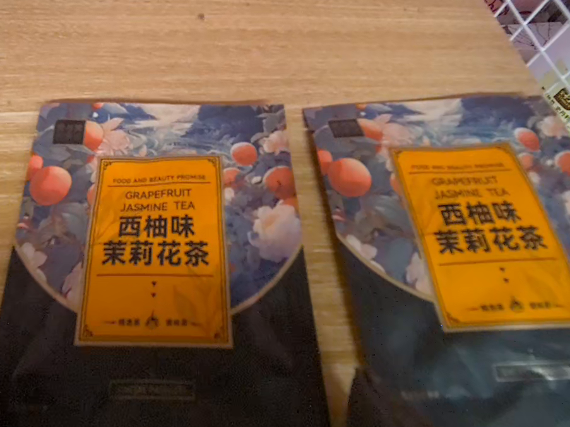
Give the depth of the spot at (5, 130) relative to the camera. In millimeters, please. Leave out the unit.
117
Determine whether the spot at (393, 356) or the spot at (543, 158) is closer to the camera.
spot at (393, 356)
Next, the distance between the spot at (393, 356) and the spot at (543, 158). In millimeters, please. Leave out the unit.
79
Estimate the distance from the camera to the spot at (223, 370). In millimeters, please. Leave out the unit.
105
